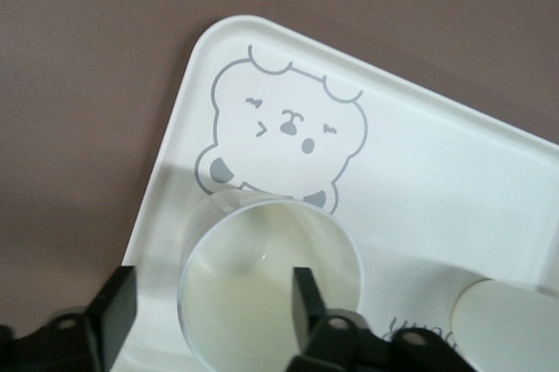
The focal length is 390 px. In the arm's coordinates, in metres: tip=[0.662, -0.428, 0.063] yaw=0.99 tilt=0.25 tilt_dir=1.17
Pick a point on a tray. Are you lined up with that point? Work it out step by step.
Tray: at (443, 191)
Going straight down, the gripper lands at: (194, 256)
Error right in the image ≈ 0.169 m
Error up in the image ≈ 0.026 m
Image right, in the arm's axes = (cos(yaw), sin(yaw)) = (cos(0.99), sin(0.99)) = (0.549, 0.836)
Image up, in the arm's axes = (-sin(yaw), cos(yaw)) = (-0.836, 0.549)
Move = error right × image right + error up × image up = 0.169 × (0.549, 0.836) + 0.026 × (-0.836, 0.549) = (0.071, 0.156) m
New position = tip + move = (0.662, -0.428) + (0.071, 0.156) = (0.733, -0.272) m
Distance to move = √(0.071² + 0.156²) = 0.171 m
Lined up (within 0.02 m)? 0.171 ≥ 0.02, so no
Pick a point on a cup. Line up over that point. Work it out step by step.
Cup: at (247, 239)
Going straight down, the gripper lands at: (194, 256)
Error right in the image ≈ 0.032 m
Error up in the image ≈ 0.006 m
Image right, in the arm's axes = (cos(yaw), sin(yaw)) = (cos(0.99), sin(0.99)) = (0.549, 0.836)
Image up, in the arm's axes = (-sin(yaw), cos(yaw)) = (-0.836, 0.549)
Move = error right × image right + error up × image up = 0.032 × (0.549, 0.836) + 0.006 × (-0.836, 0.549) = (0.013, 0.030) m
New position = tip + move = (0.662, -0.428) + (0.013, 0.030) = (0.675, -0.398) m
Distance to move = √(0.013² + 0.030²) = 0.033 m
Lined up before moving (within 0.02 m)? 0.033 ≥ 0.02, so no
